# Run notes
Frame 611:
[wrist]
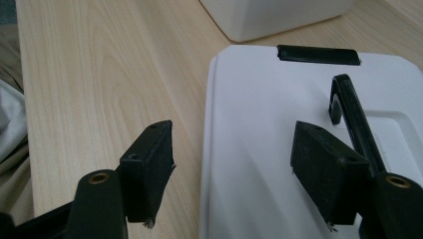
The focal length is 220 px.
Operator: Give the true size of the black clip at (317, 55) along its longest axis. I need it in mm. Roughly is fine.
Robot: About 70 millimetres, I think.
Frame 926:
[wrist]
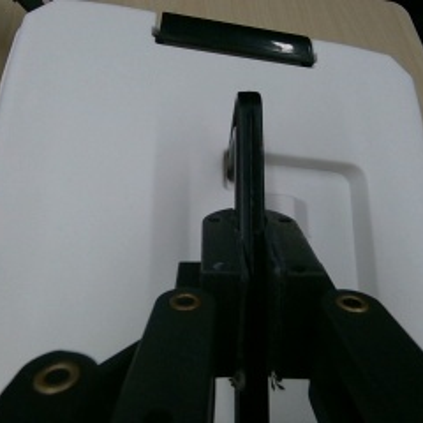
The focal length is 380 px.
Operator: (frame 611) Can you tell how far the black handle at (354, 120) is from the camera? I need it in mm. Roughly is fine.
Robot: The camera is 103 millimetres from the black handle at (354, 120).
